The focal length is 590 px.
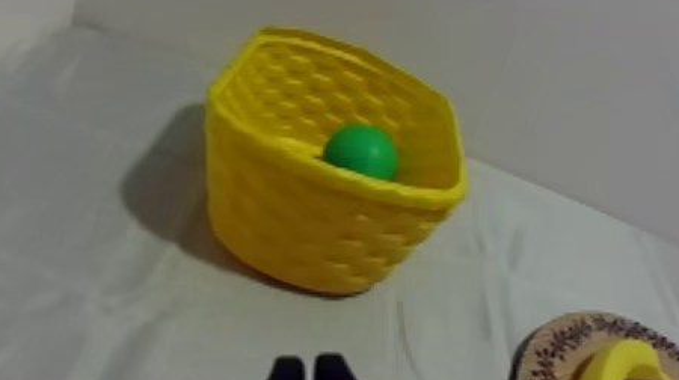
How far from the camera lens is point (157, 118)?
55.9 cm

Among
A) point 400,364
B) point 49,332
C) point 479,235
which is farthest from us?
point 479,235

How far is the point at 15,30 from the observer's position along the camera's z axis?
57.0 centimetres

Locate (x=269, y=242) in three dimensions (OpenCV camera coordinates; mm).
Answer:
(-47, 35, 391)

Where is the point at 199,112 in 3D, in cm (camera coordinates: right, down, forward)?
(-14.4, -8.2, 59.2)

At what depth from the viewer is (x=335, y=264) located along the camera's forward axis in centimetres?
39.5

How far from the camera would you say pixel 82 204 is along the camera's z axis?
42.1cm

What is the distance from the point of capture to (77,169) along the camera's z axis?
1.485 ft

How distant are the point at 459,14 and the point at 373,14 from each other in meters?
0.101

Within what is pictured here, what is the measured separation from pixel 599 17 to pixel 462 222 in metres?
0.310

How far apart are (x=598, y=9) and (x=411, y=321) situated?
0.448m

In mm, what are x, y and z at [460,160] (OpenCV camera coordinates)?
(88, -22, 418)

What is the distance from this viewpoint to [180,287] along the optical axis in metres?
0.380

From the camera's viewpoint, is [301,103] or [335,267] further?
[301,103]

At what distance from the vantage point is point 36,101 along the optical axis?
0.524 metres

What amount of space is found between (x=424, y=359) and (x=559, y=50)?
1.426 ft

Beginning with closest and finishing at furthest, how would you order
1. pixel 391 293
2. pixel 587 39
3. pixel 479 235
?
pixel 391 293, pixel 479 235, pixel 587 39

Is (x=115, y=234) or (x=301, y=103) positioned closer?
(x=115, y=234)

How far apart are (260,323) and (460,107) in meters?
0.430

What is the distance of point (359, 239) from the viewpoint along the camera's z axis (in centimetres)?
38.2

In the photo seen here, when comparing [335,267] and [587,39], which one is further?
[587,39]

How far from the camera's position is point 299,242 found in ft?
1.262

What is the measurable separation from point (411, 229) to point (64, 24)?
558mm
